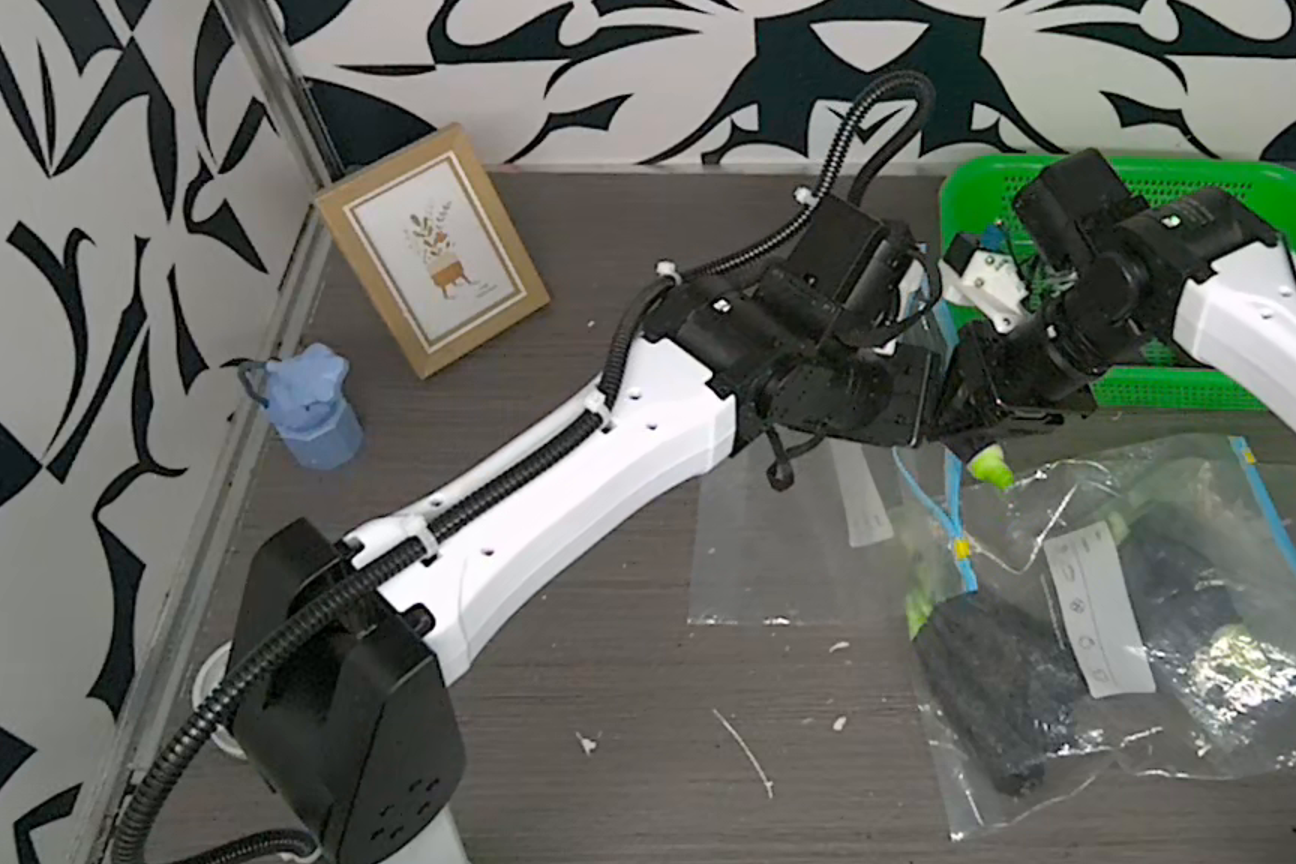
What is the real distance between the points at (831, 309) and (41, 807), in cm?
70.4
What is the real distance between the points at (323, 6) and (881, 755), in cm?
85.5
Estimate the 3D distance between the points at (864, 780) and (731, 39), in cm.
69.3
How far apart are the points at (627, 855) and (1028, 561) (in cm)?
37.4
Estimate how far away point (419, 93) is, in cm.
118.8
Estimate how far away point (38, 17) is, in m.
0.829
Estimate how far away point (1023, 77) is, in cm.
117.4
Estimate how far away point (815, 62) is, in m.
1.167
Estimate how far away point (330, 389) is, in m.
0.835
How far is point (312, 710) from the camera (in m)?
0.474
